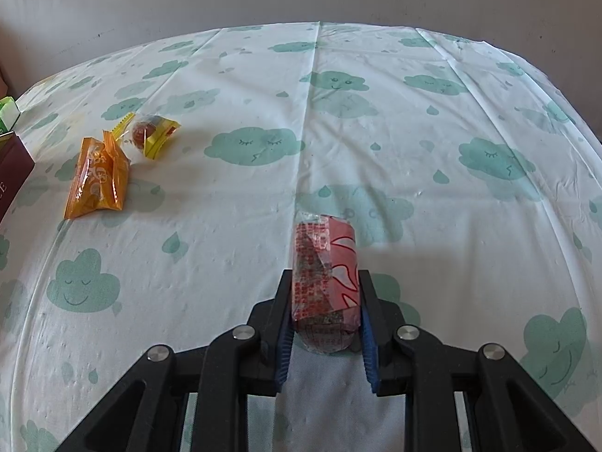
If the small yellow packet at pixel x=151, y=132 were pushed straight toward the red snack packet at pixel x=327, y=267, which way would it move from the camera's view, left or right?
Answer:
right
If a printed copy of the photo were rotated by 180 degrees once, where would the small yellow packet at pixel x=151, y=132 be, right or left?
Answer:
right
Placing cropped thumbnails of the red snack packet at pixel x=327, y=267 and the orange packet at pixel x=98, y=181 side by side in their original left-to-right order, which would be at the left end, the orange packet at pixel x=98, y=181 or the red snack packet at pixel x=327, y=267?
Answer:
the orange packet
